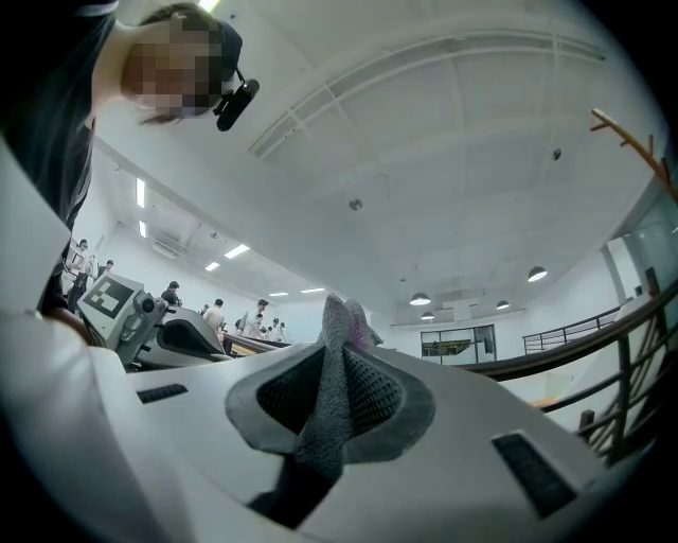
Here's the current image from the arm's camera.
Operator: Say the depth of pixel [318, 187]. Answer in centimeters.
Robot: 275.8 cm
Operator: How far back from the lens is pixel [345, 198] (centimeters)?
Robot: 295.1 cm
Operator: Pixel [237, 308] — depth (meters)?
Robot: 5.995 m
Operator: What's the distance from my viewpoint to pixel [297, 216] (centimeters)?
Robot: 270.0 cm
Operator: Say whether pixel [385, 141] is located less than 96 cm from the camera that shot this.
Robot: no
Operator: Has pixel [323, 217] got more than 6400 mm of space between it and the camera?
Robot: no
